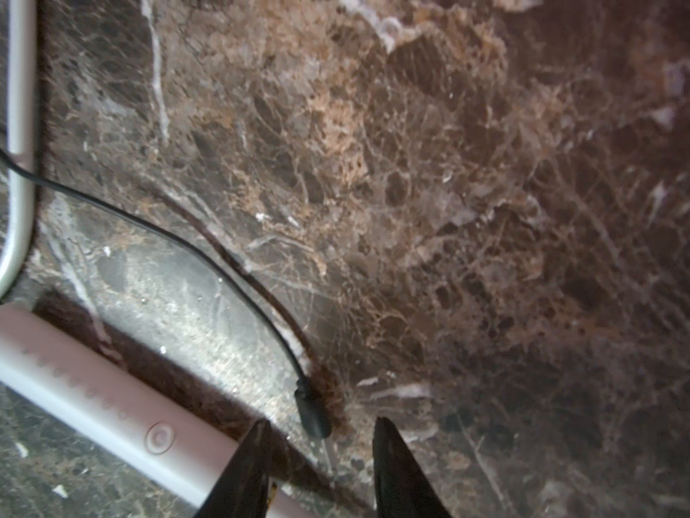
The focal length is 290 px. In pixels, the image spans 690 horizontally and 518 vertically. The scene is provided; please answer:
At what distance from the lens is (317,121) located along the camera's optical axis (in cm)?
10.3

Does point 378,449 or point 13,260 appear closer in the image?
point 378,449

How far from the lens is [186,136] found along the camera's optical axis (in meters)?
0.106

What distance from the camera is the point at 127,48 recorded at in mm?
103

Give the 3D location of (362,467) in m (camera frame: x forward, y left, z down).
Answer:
(0.119, -0.007, 0.081)

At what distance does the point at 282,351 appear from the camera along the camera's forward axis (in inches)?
4.54

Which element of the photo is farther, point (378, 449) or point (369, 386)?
point (369, 386)

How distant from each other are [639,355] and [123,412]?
187mm

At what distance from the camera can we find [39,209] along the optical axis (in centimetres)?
11.4

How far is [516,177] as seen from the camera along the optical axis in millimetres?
101

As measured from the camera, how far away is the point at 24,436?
5.18 inches

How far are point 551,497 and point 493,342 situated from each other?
6.2 centimetres

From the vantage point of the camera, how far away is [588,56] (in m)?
0.096

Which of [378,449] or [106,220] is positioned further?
[106,220]

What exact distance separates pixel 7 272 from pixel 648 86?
0.809 feet

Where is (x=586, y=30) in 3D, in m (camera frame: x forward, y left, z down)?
(0.095, -0.071, -0.063)

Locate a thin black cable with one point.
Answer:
(178,242)

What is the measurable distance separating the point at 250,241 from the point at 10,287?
120 mm
